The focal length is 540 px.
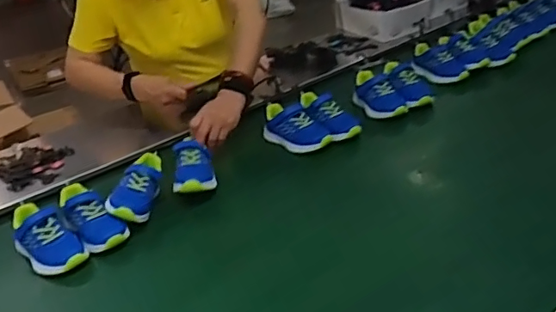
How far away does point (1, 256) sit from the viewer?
861 mm

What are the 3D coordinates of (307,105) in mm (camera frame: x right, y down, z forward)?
(61, -104, 1106)

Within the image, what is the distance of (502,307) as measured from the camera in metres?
0.74

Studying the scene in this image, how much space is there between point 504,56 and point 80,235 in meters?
1.07

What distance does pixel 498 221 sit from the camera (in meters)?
0.65

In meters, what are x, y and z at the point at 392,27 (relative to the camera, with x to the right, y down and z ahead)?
(0.323, -0.364, 1.522)

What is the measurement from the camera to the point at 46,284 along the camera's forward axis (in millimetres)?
822

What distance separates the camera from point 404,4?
1588 mm

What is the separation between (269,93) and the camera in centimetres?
116.8

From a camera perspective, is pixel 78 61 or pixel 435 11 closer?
pixel 78 61

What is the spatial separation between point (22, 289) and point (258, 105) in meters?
0.57

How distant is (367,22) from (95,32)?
747 mm

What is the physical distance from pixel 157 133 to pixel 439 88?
0.68 metres

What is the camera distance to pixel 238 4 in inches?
44.90

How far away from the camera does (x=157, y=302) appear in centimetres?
76.7

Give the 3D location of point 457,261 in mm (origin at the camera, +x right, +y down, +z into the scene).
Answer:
(249, 147, 753)

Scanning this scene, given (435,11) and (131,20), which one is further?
(435,11)

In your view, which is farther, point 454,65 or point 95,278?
point 454,65

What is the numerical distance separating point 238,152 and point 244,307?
0.47 metres

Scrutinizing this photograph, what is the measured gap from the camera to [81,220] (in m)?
0.86

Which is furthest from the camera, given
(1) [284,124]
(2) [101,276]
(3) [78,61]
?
(3) [78,61]

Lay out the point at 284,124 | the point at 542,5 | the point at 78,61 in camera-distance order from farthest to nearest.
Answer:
the point at 542,5, the point at 78,61, the point at 284,124

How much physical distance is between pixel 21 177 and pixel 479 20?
121.1 cm
